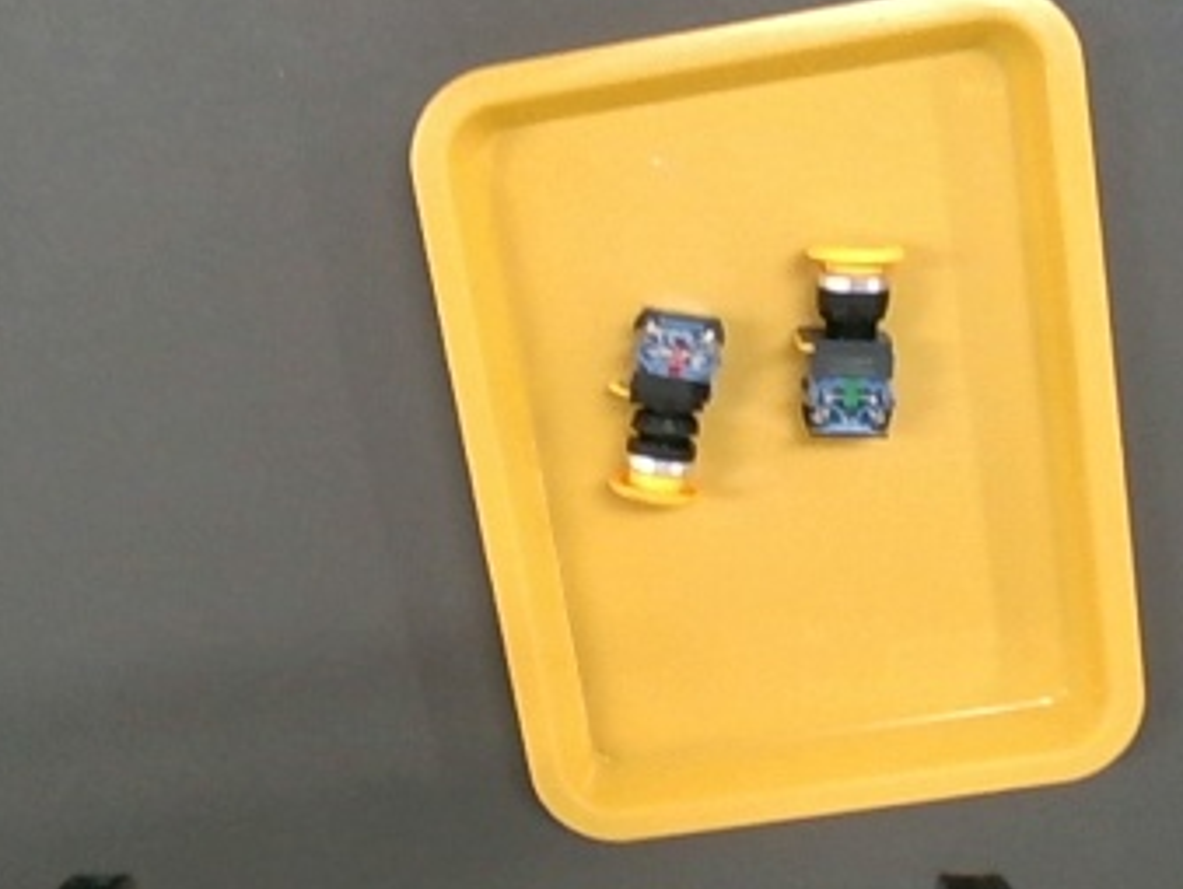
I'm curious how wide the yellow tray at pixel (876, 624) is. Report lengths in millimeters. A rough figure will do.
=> 264 millimetres
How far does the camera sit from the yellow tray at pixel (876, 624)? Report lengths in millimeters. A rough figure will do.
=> 601 millimetres
